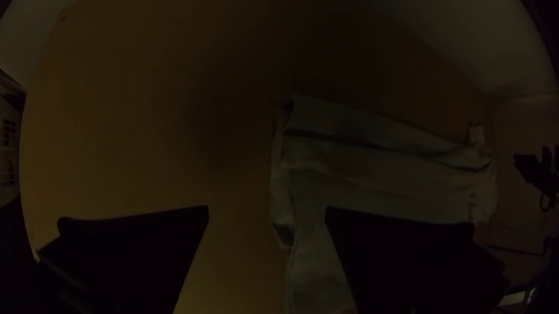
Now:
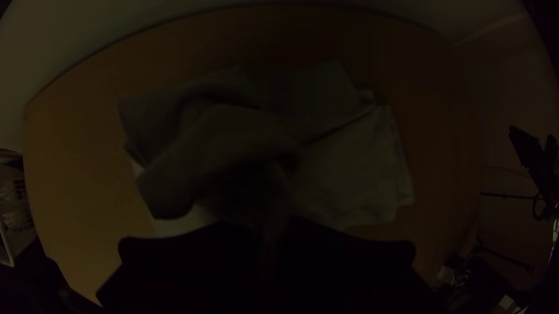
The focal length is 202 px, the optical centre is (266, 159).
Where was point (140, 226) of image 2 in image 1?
[293, 247]
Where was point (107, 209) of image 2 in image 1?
[229, 214]
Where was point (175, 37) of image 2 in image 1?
[357, 17]
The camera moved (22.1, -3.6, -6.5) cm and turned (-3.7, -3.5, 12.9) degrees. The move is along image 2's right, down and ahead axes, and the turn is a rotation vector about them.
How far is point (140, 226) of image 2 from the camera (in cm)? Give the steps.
In image 1: (293, 247)
Lens distortion: too large to triangulate
Depth by eye ~ 22.7 cm
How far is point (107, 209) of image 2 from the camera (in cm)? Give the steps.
In image 1: (229, 214)
Lens distortion: too large to triangulate
Depth by eye ~ 21.8 cm
